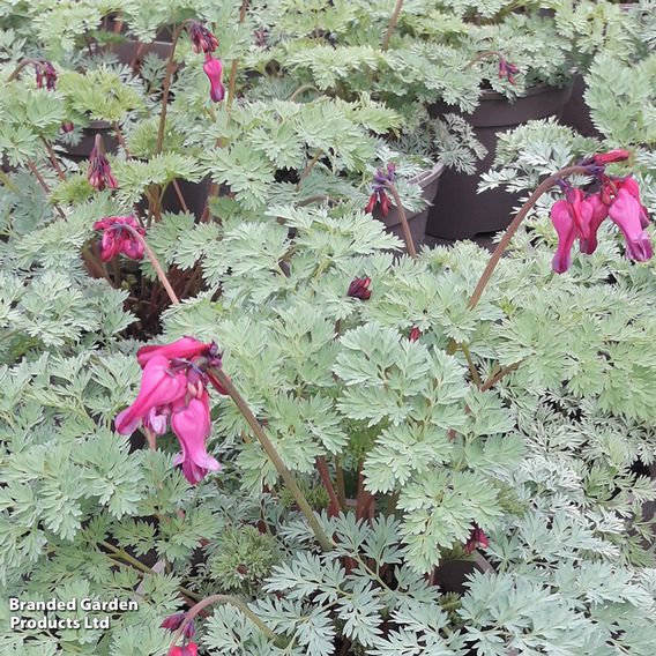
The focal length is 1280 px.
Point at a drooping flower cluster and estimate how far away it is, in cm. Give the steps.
Pixel: (177, 400)
Edge pixels: (172, 343), (189, 482)
Size in pixels = √((189 - 172)² + (482 - 343)²) = 140 px
True size ≈ 4.8 cm
Distance from the camera = focal length × true size / size in pixels = 1280 × 4.8 / 140 = 43.9 cm
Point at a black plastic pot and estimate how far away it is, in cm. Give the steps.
Pixel: (463, 187)
Edge pixels: (446, 238), (541, 84)
Size in pixels = √((541 - 446)² + (238 - 84)²) = 181 px
True size ≈ 13.2 cm
Distance from the camera = focal length × true size / size in pixels = 1280 × 13.2 / 181 = 93.3 cm
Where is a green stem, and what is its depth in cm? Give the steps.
Pixel: (274, 460)
Edge pixels: (216, 367), (329, 550)
Size in pixels = √((329 - 216)² + (550 - 367)²) = 215 px
True size ≈ 8.3 cm
Distance from the camera = focal length × true size / size in pixels = 1280 × 8.3 / 215 = 49.4 cm
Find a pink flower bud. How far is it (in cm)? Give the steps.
Pixel: (215, 79)
Edge pixels: (209, 54), (218, 102)
Size in pixels = √((218 - 209)² + (102 - 54)²) = 49 px
True size ≈ 2.7 cm
Distance from the camera = focal length × true size / size in pixels = 1280 × 2.7 / 49 = 70.5 cm
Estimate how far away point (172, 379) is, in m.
0.432
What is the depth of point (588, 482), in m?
0.611
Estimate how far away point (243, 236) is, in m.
0.581
